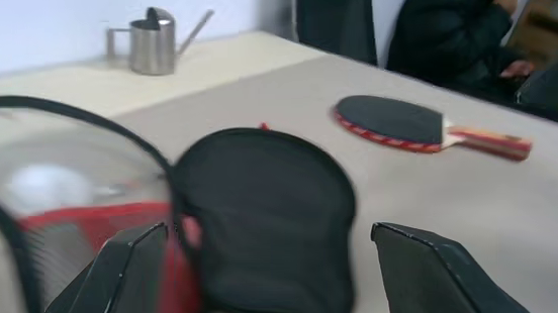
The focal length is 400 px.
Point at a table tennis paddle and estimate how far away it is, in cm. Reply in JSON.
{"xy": [383, 129], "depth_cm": 55.6}
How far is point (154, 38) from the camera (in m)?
0.690
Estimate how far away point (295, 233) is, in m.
0.358
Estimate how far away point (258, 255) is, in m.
0.329
